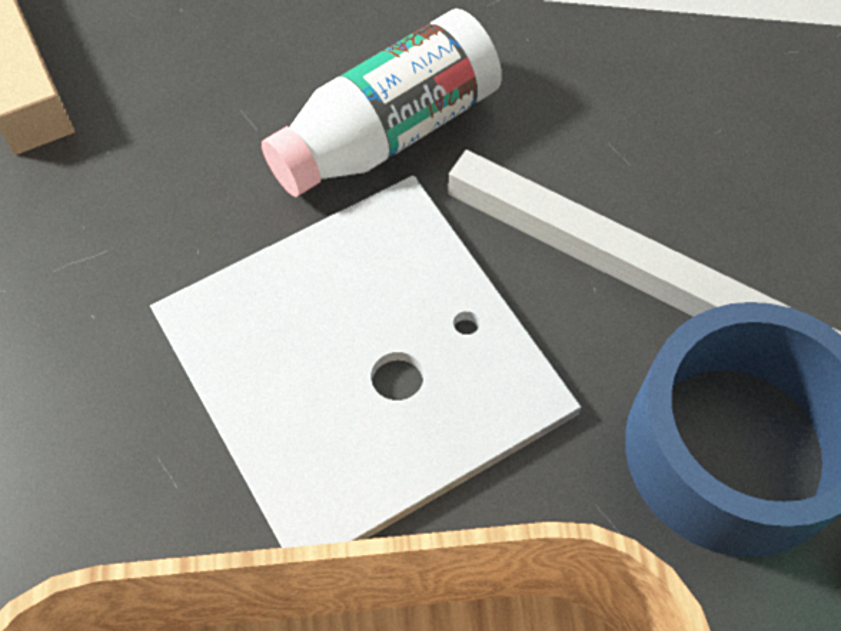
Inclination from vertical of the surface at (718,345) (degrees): 0
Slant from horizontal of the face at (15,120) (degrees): 90
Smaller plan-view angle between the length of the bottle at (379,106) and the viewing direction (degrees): 52
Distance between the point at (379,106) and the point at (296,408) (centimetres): 14.6
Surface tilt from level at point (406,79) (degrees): 21
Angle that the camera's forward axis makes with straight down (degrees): 27
